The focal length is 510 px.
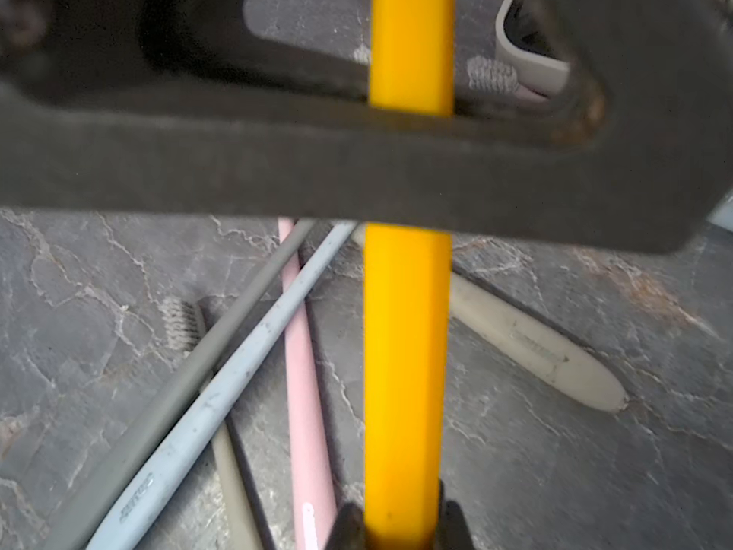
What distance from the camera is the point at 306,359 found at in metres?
0.195

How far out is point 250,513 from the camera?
18.9 centimetres

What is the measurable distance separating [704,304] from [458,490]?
0.103m

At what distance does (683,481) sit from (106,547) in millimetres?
196

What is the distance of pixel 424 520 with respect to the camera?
0.077 meters

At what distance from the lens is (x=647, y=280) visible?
17.7cm

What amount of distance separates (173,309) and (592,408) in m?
0.157

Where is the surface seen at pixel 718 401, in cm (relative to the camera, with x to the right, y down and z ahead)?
(11.5, 3.8, 16.3)

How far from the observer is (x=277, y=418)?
19.8cm

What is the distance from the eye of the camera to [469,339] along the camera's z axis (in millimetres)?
188

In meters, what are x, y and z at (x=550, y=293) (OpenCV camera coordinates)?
(0.068, 0.006, 0.184)

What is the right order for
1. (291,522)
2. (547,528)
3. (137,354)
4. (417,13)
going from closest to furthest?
(417,13) < (547,528) < (291,522) < (137,354)

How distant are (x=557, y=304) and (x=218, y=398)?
0.416ft

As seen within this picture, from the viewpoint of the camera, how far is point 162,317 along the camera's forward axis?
22.3 centimetres

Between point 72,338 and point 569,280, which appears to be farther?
point 72,338

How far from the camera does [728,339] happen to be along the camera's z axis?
16.6 cm

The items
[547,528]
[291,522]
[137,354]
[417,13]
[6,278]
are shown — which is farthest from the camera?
[6,278]

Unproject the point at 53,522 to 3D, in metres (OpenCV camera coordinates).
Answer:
(-0.123, 0.090, 0.213)

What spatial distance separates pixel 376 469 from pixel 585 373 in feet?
0.385

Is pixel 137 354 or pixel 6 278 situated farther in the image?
pixel 6 278

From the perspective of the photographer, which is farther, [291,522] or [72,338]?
[72,338]

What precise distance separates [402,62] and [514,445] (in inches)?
5.72

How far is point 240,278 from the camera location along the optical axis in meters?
0.218
